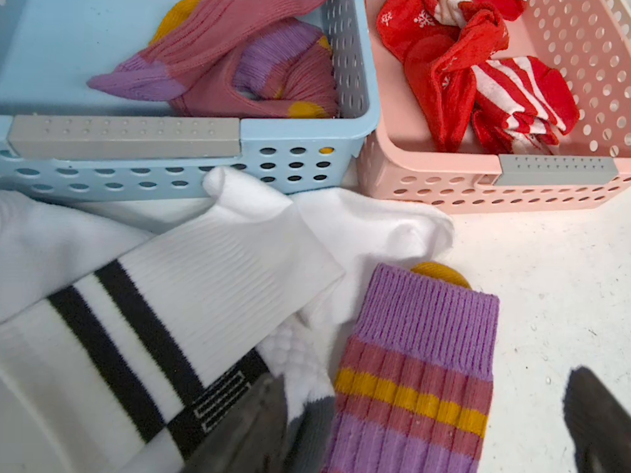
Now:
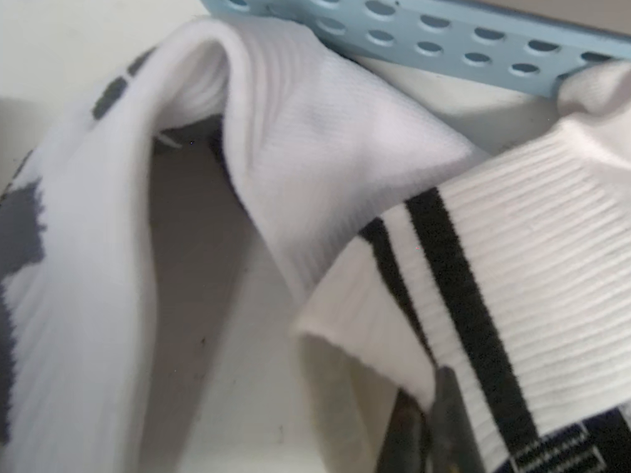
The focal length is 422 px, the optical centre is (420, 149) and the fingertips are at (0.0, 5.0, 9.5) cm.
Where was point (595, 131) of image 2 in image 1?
[223, 206]
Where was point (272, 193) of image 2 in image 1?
out of view
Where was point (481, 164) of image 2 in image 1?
[151, 239]
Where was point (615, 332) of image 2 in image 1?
[241, 309]
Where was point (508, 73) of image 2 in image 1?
[173, 188]
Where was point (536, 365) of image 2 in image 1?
[197, 344]
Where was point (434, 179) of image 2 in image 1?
[118, 255]
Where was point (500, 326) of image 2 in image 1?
[170, 328]
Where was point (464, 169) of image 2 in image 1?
[139, 245]
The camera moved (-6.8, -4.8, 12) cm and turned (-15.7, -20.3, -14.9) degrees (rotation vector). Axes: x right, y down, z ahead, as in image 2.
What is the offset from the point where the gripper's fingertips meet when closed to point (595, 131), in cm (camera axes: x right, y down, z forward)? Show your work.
Same point in image 1: (223, 206)
Lens distortion: small
Without the rotation = (223, 206) rotated by (15.7, 20.3, 14.9) degrees = (390, 60)
Disparity in x = 390 − 595 = -205 px
Pixels from centre = 390 − 420 = -30 px
Depth = (focal length × move right − pixels from centre × move ahead) / disparity = (422 × (-6.8) − (-30) × 12) / (-205) = (-2869.6 − (-360)) / (-205) = -2509.6 / (-205) = 12.2 cm
Right of the camera = (x − centre x) × depth / focal length = (595 − 420) × 12.2 / 422 = 5.1 cm
Down from the camera = (y − centre y) × depth / focal length = (131 − 149) × 12.2 / 422 = -0.5 cm
Offset = (right, down, depth) − fingertips = (5.1, -0.5, 12.2) − (0.0, 5.0, 9.5) = (5.1, -5.5, 2.7) cm
Would closing now pinch that exact spot? no
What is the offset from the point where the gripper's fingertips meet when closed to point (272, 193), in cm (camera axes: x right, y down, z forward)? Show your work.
Same point in image 1: out of view, so can't triangulate
Estimated depth ≈ 10.0 cm
Right of the camera = (x − centre x) × depth / focal length = (272 − 420) × 10.0 / 422 = -3.5 cm
Down from the camera = (y − centre y) × depth / focal length = (193 − 149) × 10.0 / 422 = 1.0 cm
Offset = (right, down, depth) − fingertips = (-3.5, 1.0, 10.0) − (0.0, 5.0, 9.5) = (-3.5, -4.0, 0.5) cm
Would closing now pinch that exact spot? no
